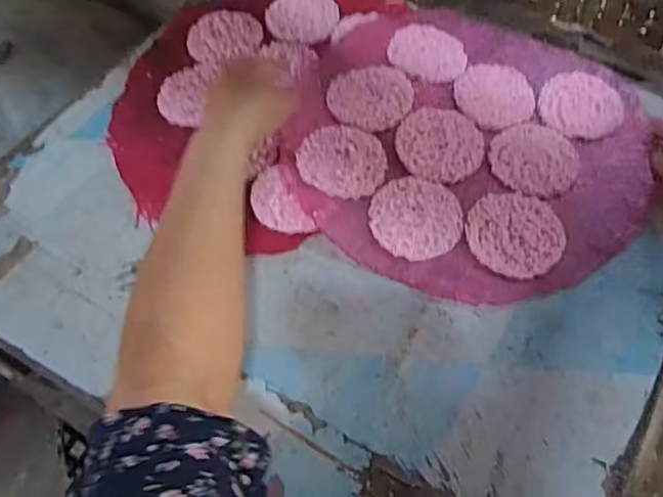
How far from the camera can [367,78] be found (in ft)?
1.990

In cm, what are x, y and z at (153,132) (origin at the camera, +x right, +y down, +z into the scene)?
(-17.0, -11.2, 60.6)

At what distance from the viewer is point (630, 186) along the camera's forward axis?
1.761ft

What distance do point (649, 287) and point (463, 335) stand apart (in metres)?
0.159

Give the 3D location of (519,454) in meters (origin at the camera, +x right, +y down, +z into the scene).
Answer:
(0.131, 0.144, 0.423)

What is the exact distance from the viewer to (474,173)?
1.821 feet

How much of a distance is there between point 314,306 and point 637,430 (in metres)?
0.255

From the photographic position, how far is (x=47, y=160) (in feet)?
1.969

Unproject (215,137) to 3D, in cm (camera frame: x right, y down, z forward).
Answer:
(-7.9, -7.6, 42.6)

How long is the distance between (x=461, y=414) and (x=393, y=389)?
53mm

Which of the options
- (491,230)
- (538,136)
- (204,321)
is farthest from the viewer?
(538,136)

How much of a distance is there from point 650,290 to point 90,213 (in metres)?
0.480

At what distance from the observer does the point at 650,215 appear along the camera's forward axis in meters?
0.518

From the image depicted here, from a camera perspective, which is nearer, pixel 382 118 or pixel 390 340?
pixel 390 340

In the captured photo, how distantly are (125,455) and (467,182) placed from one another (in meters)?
0.368

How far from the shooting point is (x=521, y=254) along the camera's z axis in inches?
19.74

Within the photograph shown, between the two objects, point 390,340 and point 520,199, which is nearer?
point 390,340

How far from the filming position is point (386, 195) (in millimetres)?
544

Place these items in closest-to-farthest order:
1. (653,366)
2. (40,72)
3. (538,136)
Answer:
(653,366) → (538,136) → (40,72)

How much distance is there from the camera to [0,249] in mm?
544

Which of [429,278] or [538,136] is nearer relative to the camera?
[429,278]

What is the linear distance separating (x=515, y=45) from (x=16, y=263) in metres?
0.522

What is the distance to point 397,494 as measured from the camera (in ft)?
1.355
